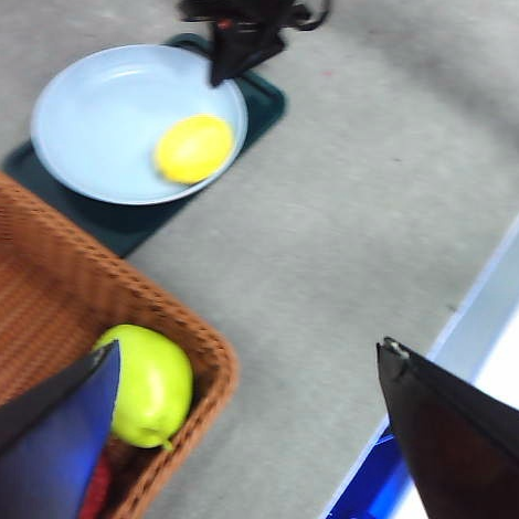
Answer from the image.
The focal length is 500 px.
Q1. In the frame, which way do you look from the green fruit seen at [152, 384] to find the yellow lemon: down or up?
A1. Up.

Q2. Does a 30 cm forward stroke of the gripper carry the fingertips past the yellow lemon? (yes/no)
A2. No.

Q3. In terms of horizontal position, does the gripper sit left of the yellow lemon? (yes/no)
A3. No.

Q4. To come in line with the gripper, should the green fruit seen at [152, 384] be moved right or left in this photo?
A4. Right.

